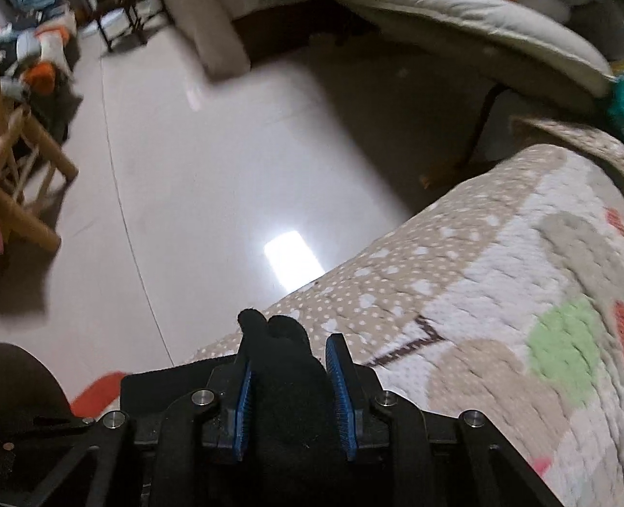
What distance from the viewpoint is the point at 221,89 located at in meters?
0.78

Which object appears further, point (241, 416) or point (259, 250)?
point (259, 250)

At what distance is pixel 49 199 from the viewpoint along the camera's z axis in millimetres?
646

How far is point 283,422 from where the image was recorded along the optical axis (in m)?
0.07

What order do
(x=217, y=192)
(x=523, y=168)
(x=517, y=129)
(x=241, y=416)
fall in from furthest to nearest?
1. (x=217, y=192)
2. (x=517, y=129)
3. (x=523, y=168)
4. (x=241, y=416)

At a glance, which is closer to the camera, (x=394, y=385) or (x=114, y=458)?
(x=114, y=458)

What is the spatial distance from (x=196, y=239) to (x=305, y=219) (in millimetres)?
230

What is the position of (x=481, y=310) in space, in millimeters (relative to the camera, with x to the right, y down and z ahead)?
(114, 37, 172)

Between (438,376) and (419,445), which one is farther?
(438,376)

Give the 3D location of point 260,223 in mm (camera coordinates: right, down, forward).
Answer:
(-105, -61, 597)

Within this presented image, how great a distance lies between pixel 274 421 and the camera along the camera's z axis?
0.231 feet

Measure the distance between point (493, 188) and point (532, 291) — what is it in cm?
11.1

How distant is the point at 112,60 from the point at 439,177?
1.52 m

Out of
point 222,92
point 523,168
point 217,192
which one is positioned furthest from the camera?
point 222,92

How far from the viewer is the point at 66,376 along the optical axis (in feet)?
1.48

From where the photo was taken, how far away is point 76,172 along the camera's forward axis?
26.39 inches

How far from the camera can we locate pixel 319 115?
71.8 cm

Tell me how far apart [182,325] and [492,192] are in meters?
0.54

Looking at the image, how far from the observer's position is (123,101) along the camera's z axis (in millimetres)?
806

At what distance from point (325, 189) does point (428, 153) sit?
0.28 meters

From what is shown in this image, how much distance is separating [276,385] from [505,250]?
19.8 cm

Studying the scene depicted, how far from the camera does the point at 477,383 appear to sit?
15.0cm

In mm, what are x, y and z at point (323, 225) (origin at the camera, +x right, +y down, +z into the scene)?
(23, -55, 593)
